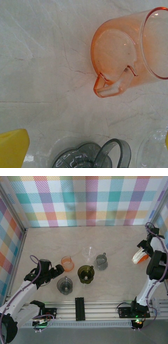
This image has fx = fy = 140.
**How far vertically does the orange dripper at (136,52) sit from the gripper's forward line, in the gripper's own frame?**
Up: 1.6 inches

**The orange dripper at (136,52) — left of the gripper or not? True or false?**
False

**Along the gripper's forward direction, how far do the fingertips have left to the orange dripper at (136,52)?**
About 2.6 inches

